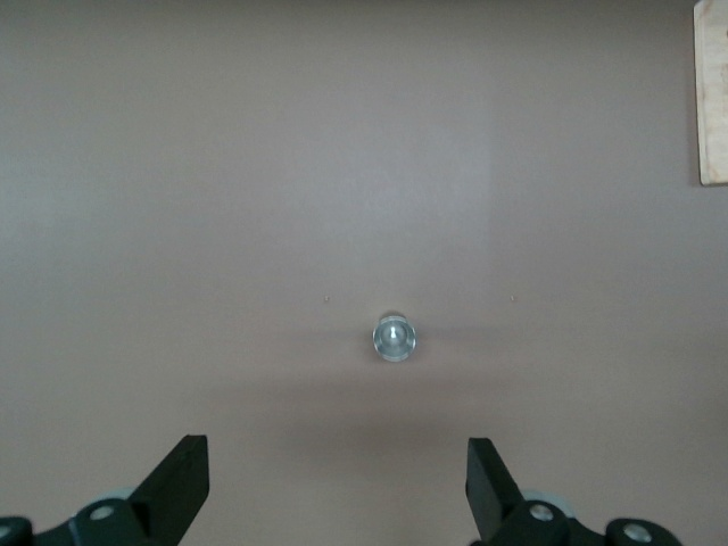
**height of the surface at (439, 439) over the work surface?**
It's 0 in up.

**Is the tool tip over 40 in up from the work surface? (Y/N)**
N

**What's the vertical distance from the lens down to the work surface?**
The camera is at 24 in.

